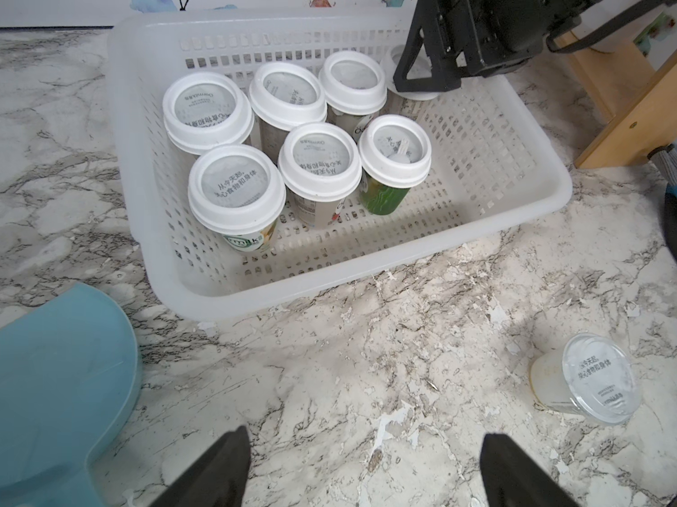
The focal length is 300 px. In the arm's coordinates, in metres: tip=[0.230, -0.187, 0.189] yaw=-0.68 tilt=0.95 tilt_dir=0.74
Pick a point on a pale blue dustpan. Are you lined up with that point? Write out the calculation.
Pale blue dustpan: pixel (20, 397)
Where the gripper would land if lowered straight down: (320, 442)
Gap right in the image ≈ -0.221 m
Gap up in the image ≈ 0.028 m
Image right, in the arm's axes = (cos(yaw), sin(yaw)) = (cos(-0.68), sin(-0.68)) = (0.778, -0.629)
Image up, in the arm's axes = (-sin(yaw), cos(yaw)) = (0.629, 0.778)
Move = gap right × image right + gap up × image up = -0.221 × (0.778, -0.629) + 0.028 × (0.629, 0.778) = (-0.154, 0.161) m
Goal = tip + move = (0.230, -0.187) + (-0.154, 0.161) = (0.076, -0.026) m
Distance to move = √((-0.154)² + 0.161²) = 0.223 m
Lined up (within 0.02 m)? 0.223 ≥ 0.02, so no
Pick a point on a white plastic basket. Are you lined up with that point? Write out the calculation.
White plastic basket: pixel (536, 187)
Where the gripper would land if lowered straight down: (320, 442)
Gap right in the image ≈ 0.179 m
Gap up in the image ≈ 0.196 m
Image right, in the arm's axes = (cos(yaw), sin(yaw)) = (cos(-0.68), sin(-0.68)) = (0.778, -0.629)
Image up, in the arm's axes = (-sin(yaw), cos(yaw)) = (0.629, 0.778)
Move = gap right × image right + gap up × image up = 0.179 × (0.778, -0.629) + 0.196 × (0.629, 0.778) = (0.263, 0.040) m
Goal = tip + move = (0.230, -0.187) + (0.263, 0.040) = (0.493, -0.147) m
Distance to move = √(0.263² + 0.040²) = 0.266 m
Lined up (within 0.02 m)? 0.266 ≥ 0.02, so no
